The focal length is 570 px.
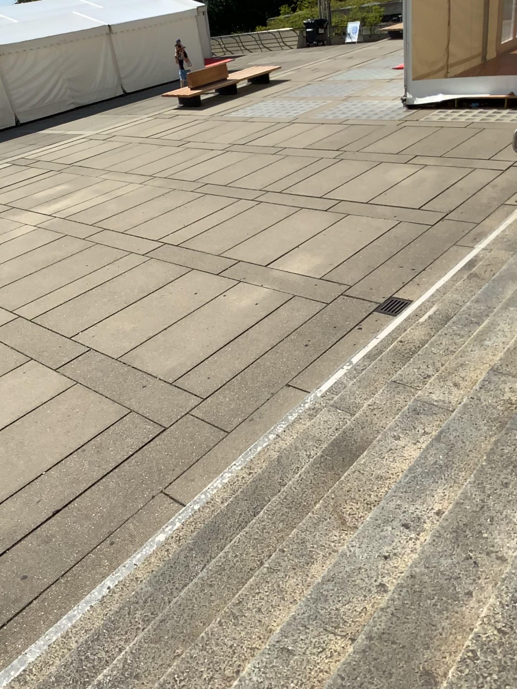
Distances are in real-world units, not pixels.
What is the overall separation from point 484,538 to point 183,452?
232cm

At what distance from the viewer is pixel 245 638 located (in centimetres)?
211

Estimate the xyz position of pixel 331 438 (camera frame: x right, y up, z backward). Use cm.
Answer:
(44, -60, -337)

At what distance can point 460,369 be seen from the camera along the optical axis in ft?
11.0

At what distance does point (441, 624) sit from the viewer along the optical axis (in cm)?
177

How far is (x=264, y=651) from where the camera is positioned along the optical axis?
1973 mm

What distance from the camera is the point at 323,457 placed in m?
3.18

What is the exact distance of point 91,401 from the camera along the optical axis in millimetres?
4562

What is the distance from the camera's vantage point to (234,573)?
2514 mm

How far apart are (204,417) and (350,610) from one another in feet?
7.87

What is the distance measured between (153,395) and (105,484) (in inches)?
38.9

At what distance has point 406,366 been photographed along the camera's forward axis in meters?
3.77

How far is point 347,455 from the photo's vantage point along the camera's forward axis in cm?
307

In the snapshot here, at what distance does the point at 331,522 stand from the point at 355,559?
366mm

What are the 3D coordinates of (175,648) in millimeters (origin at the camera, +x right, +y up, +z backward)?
(-327, -1241, -2271)

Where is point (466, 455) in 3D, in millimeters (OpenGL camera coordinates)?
(899, -508, -2461)

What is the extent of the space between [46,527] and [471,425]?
2.55 meters

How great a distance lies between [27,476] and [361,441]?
230 cm
